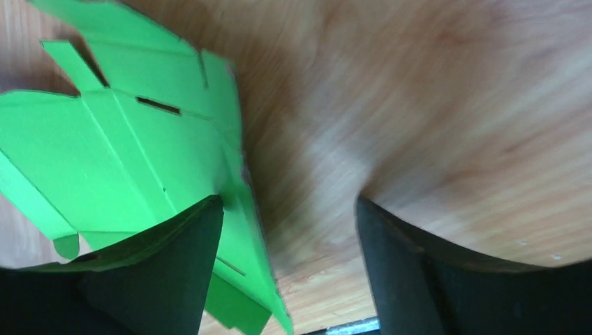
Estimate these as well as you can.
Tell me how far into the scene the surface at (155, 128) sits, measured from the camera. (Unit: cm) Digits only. 15.5
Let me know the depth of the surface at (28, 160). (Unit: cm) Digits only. 19.4
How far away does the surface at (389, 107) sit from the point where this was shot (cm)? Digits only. 11.2
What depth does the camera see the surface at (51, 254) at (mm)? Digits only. 375
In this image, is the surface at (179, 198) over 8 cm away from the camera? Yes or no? Yes.
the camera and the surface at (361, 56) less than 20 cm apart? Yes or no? Yes.
